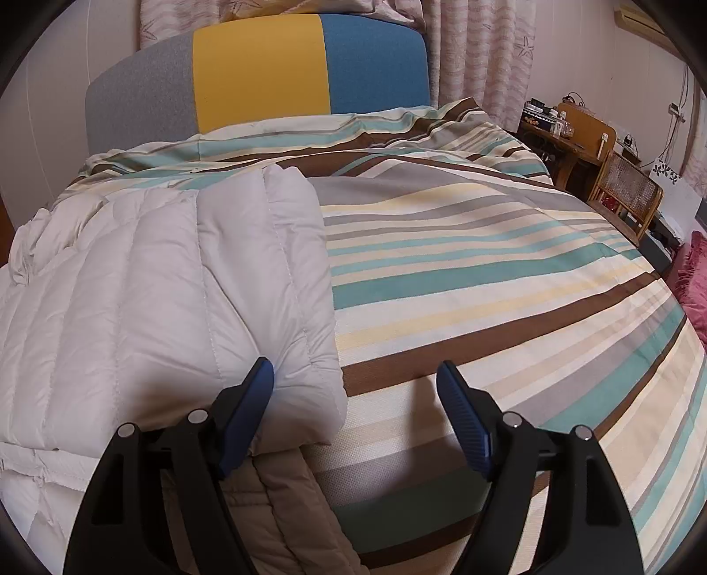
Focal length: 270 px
Q1. Compare the depth of point (250, 216) and point (540, 148). Which is farther?
[A] point (250, 216) [B] point (540, 148)
A1. B

Q2. Point (217, 251) or point (388, 274), which one's closer?
[A] point (388, 274) [B] point (217, 251)
A2. B

Q3. I'd like the distance from the camera to point (520, 254).
[A] 197 mm [B] 369 mm
A3. A

Q4. Give the range difference of point (472, 295) relative to point (521, 370).
[A] 53 mm [B] 37 mm
A4. B

Q5. Point (472, 295) is how far from point (540, 148)?
[A] 745 mm [B] 2100 mm [C] 1052 mm [D] 1487 mm
A5. D

